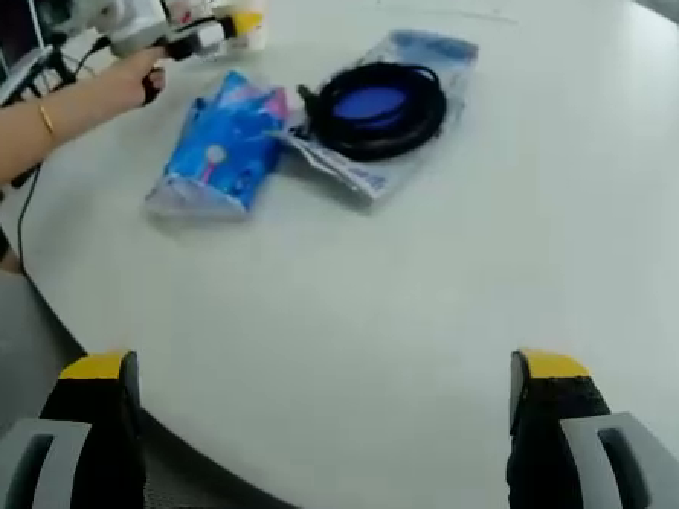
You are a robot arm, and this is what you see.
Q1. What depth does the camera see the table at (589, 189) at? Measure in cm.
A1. 18.4 centimeters

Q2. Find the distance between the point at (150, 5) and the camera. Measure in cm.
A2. 21.6 centimeters

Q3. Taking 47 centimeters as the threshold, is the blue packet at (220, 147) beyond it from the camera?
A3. nope

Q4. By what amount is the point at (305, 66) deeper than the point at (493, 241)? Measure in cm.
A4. 13.5 centimeters

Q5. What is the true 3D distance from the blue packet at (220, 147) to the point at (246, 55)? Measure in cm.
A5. 21.9 centimeters

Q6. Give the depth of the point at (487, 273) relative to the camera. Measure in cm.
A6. 17.2 centimeters

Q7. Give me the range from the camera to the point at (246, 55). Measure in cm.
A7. 35.8 centimeters

